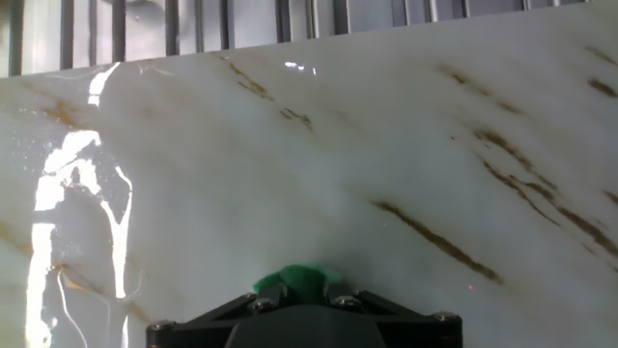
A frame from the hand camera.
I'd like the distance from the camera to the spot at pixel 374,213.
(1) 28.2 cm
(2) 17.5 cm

(1)

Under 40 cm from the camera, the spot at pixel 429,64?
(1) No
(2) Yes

(2)

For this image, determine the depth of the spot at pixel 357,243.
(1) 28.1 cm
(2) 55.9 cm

(1)

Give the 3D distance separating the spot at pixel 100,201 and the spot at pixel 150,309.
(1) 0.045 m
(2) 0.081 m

(2)

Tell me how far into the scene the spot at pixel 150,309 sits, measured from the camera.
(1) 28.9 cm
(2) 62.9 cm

(1)

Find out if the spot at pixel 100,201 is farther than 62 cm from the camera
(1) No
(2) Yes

(1)

